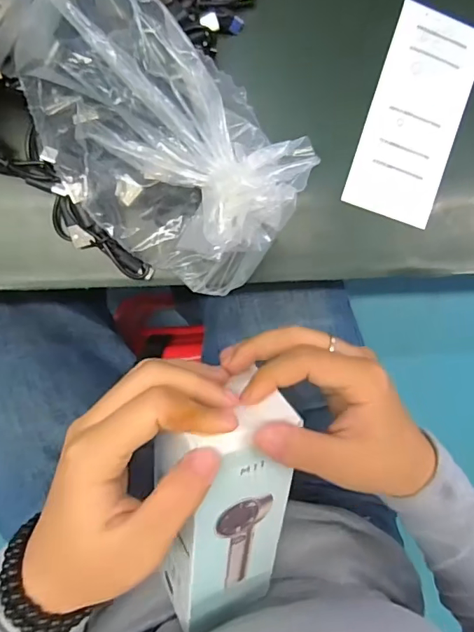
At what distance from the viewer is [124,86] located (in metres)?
0.190

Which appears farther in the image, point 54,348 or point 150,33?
point 54,348

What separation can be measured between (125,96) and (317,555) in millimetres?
330

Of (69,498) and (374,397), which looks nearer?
(69,498)

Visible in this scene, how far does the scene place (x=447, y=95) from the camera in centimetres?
27.1

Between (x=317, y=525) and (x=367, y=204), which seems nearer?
(x=367, y=204)

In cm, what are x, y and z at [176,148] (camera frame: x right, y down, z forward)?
(-2.6, -7.2, 20.3)

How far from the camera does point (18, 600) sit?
0.732 feet

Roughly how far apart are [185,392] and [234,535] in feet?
0.316

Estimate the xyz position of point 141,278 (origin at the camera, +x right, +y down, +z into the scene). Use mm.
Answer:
(-52, -21, 264)

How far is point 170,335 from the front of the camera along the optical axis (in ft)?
1.949

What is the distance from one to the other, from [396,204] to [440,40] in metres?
0.099

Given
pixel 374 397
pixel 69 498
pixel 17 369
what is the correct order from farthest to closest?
pixel 17 369 > pixel 374 397 > pixel 69 498

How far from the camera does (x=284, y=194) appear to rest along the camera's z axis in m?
0.201

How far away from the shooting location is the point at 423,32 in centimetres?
26.5

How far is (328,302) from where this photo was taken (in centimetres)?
43.9

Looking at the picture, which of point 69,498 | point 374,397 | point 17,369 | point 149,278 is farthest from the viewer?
point 17,369

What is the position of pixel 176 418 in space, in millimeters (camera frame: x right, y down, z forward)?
(-26, 44, 210)

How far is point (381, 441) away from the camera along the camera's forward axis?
245 millimetres

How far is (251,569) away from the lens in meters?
0.300

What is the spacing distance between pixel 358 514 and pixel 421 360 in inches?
76.56

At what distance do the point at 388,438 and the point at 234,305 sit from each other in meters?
0.226

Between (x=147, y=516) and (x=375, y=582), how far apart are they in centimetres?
24.4
